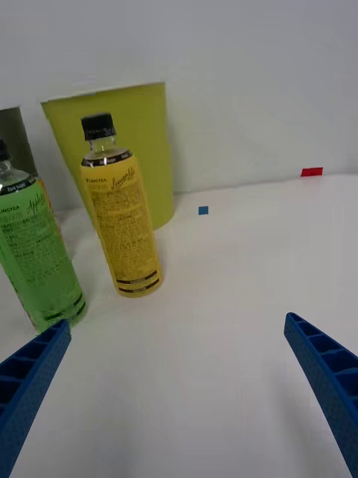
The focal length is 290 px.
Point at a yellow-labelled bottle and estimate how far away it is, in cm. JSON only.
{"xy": [113, 184], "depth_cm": 28.9}
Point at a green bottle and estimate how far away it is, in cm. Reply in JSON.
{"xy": [33, 251], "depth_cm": 27.5}
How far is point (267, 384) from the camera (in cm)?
23.7
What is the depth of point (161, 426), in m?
0.22
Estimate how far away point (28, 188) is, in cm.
26.1
